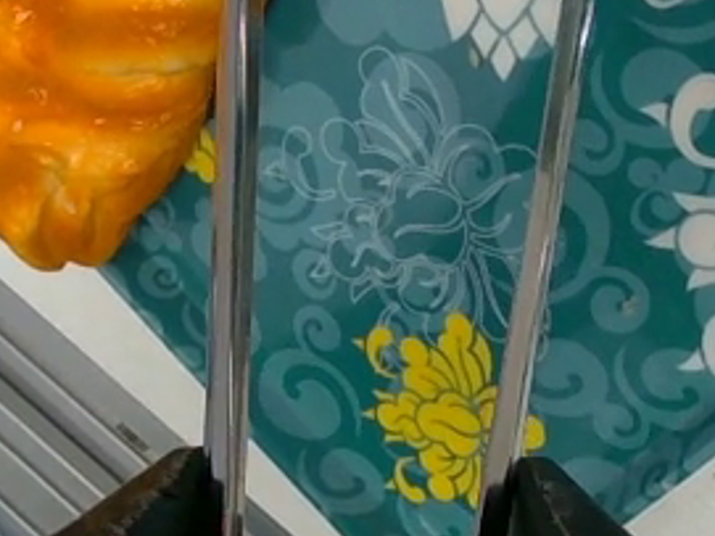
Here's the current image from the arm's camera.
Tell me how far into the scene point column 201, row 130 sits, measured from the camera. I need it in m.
0.298 m.
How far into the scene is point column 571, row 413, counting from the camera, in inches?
10.3 in.
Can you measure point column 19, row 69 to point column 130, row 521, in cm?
19.8 cm.
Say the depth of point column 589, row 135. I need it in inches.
9.4 in.
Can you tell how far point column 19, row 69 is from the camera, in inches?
11.1 in.
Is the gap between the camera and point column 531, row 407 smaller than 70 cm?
Yes.
